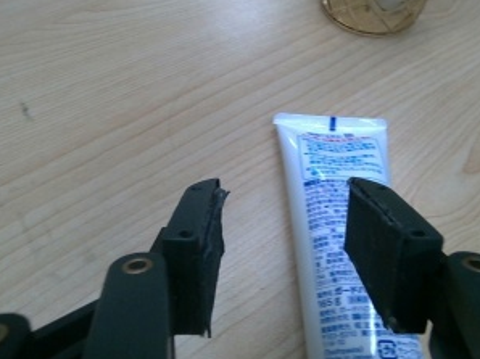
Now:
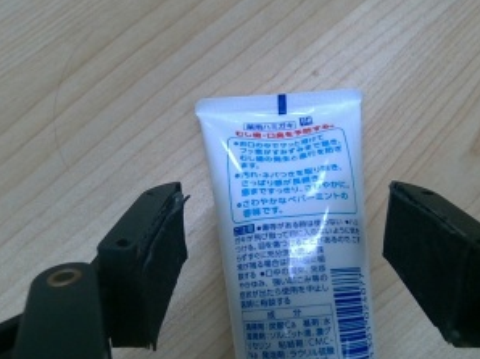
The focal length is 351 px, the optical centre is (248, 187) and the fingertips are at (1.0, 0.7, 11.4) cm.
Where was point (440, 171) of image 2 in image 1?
[442, 181]
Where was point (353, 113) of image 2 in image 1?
[381, 134]
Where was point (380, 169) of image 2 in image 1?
[399, 175]
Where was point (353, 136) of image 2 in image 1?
[383, 143]
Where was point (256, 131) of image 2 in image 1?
[315, 136]
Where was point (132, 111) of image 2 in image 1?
[226, 120]
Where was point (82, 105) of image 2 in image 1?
[191, 112]
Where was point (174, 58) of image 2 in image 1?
[258, 93]
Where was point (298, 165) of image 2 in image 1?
[346, 154]
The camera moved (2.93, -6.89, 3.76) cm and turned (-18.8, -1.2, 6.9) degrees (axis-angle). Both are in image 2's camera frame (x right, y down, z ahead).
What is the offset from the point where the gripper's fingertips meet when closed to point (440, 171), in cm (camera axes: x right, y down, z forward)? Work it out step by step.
Match in image 1: (442, 181)
Lens distortion: small
Corrected for the turn = (442, 181) rotated by (18.8, 1.2, -6.9) degrees = (457, 33)
Disparity in y = 33 - 171 = -138 px
Pixels from centre = 33 - 187 = -154 px
Depth = (focal length * move down - pixels from centre * move ahead) / disparity = (351 * (-6.89) - (-154) * 3.76) / (-138) = (-2418.39 - (-579.04)) / (-138) = -1839.35 / (-138) = 13.3 cm
Right of the camera = (x - centre x) * depth / focal length = (440 - 248) * 13.3 / 351 = 7.3 cm
Down from the camera = (y - centre y) * depth / focal length = (171 - 187) * 13.3 / 351 = -0.6 cm
Offset = (right, down, depth) - fingertips = (7.3, -0.6, 13.3) - (1.0, 0.7, 11.4) = (6.3, -1.3, 1.9) cm
Between the fingers? no
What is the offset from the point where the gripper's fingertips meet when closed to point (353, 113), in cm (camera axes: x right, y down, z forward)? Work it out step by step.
Match in image 1: (381, 134)
Lens distortion: small
Corrected for the turn = (381, 134) rotated by (18.8, 1.2, -6.9) degrees = (391, -15)
Disparity in y = -15 - 113 = -128 px
Pixels from centre = -15 - 187 = -202 px
Depth = (focal length * move down - pixels from centre * move ahead) / disparity = (351 * (-6.89) - (-202) * 3.76) / (-128) = (-2418.39 - (-759.52)) / (-128) = -1658.87 / (-128) = 13.0 cm
Right of the camera = (x - centre x) * depth / focal length = (353 - 248) * 13.0 / 351 = 3.9 cm
Down from the camera = (y - centre y) * depth / focal length = (113 - 187) * 13.0 / 351 = -2.7 cm
Offset = (right, down, depth) - fingertips = (3.9, -2.7, 13.0) - (1.0, 0.7, 11.4) = (2.9, -3.4, 1.6) cm
Between the fingers? no
